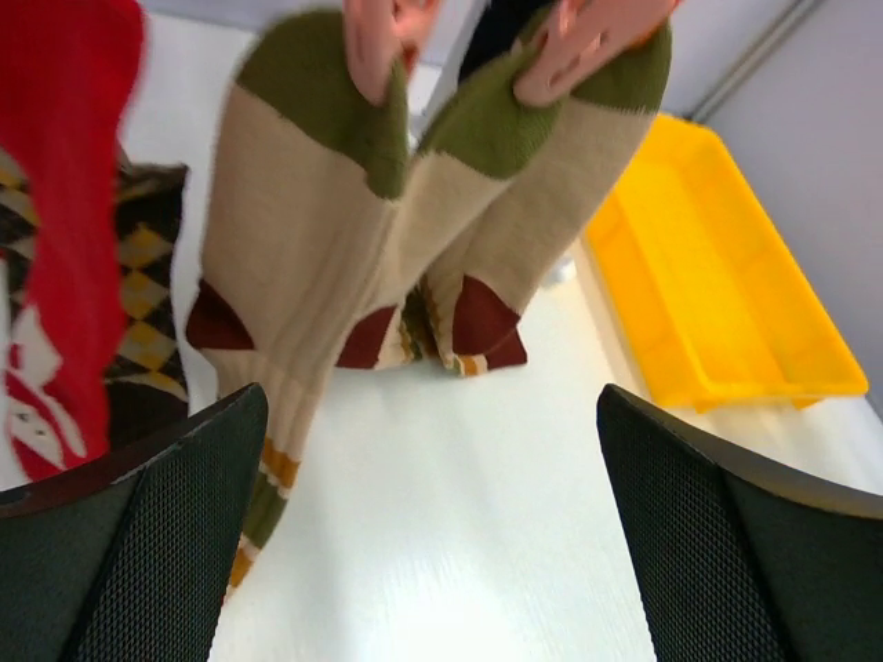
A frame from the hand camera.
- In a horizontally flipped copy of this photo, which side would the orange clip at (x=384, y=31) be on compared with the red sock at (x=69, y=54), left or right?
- Left.
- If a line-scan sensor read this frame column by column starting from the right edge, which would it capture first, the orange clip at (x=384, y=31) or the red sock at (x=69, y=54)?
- The orange clip.
